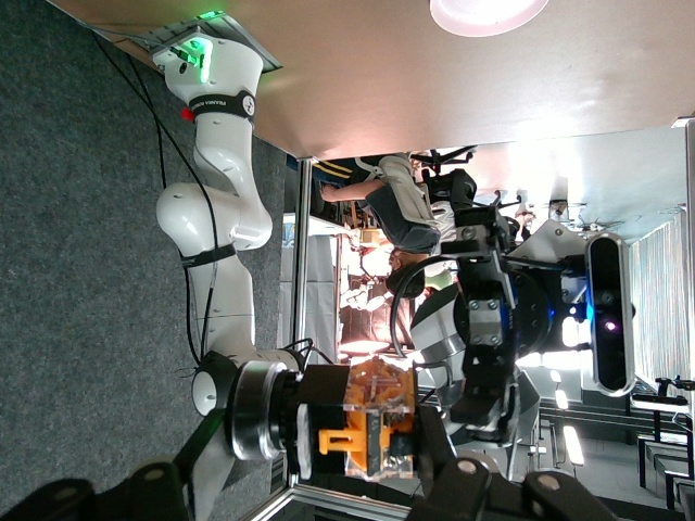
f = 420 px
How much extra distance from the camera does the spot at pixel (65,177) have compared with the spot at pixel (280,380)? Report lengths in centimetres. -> 65.5
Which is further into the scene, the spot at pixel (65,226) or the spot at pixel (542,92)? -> spot at pixel (542,92)
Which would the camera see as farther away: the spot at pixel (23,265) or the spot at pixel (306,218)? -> spot at pixel (306,218)
